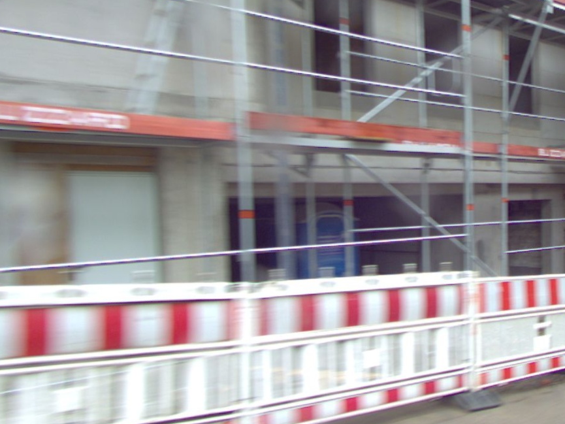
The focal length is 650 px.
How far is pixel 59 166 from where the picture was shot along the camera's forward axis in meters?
6.88

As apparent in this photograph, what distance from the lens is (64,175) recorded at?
6.90 m

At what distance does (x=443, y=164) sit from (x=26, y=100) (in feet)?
21.8

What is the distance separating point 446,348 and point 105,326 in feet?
20.5

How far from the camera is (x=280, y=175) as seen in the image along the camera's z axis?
859 centimetres

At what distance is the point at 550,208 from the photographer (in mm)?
12652

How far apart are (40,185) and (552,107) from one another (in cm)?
950

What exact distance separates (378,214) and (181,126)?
847cm

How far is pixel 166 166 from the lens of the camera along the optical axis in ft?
24.1

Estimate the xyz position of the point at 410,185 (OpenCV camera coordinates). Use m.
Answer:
(2.06, -0.41, 10.25)

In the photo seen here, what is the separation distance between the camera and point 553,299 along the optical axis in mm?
6005

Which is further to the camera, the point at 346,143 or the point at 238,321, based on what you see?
the point at 346,143

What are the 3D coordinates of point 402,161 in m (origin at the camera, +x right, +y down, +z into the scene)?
(1.85, -0.75, 9.87)

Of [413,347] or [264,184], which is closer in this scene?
[264,184]

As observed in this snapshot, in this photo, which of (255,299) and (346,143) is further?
(255,299)

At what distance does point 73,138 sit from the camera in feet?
18.4

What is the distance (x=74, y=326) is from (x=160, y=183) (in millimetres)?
3991

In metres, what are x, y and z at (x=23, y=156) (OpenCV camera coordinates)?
(-2.49, -0.51, 6.65)

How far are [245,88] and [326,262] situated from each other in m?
5.20

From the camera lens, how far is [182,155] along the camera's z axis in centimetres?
744

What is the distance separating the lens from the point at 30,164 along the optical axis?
6.83 metres

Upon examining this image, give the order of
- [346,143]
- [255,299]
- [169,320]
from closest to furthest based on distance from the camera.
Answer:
1. [169,320]
2. [346,143]
3. [255,299]

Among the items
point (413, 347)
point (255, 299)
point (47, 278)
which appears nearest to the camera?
point (47, 278)
